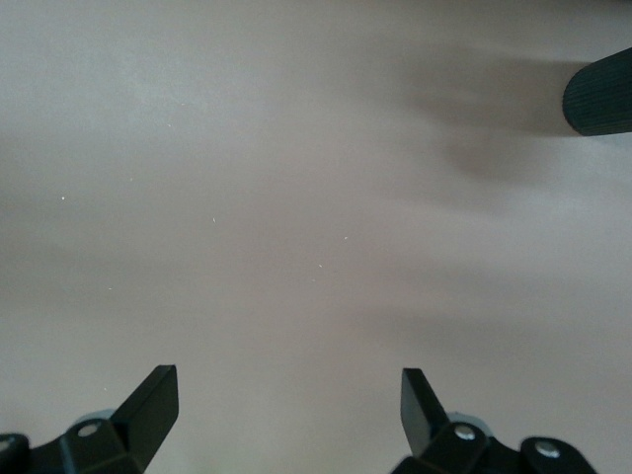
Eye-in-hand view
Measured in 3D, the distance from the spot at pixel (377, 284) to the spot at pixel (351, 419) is 228 mm.
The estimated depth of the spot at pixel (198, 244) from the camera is 555 mm.
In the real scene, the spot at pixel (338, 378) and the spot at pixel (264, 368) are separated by 116 mm, point to point.
